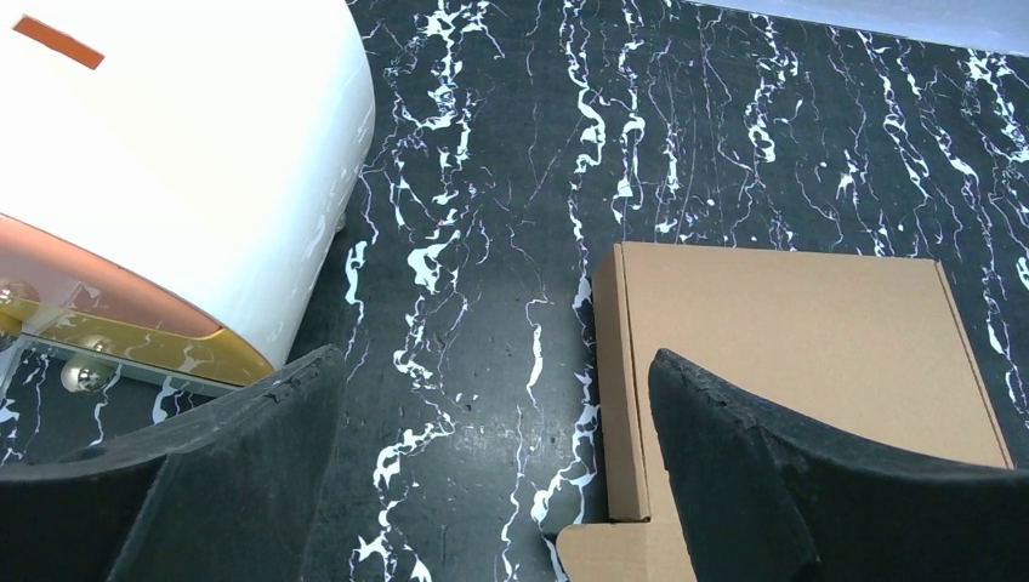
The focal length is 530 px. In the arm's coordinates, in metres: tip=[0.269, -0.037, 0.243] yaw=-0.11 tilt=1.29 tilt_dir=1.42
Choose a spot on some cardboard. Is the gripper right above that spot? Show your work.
Cardboard: pixel (826, 330)
Spot straight below the gripper: (452, 454)
Error right in the picture ≈ 0.253 m
Error up in the picture ≈ 0.078 m
Picture right, in the arm's axes = (cos(yaw), sin(yaw)) = (cos(-0.11), sin(-0.11)) = (0.994, -0.110)
Picture up, in the arm's axes = (-sin(yaw), cos(yaw)) = (0.110, 0.994)
Move = error right · picture right + error up · picture up = 0.253 · (0.994, -0.110) + 0.078 · (0.110, 0.994) = (0.260, 0.050) m
New position = tip + move = (0.269, -0.037) + (0.260, 0.050) = (0.529, 0.013) m
Distance to move = √(0.260² + 0.050²) = 0.265 m
Lined up (within 0.02 m)? 0.265 ≥ 0.02, so no
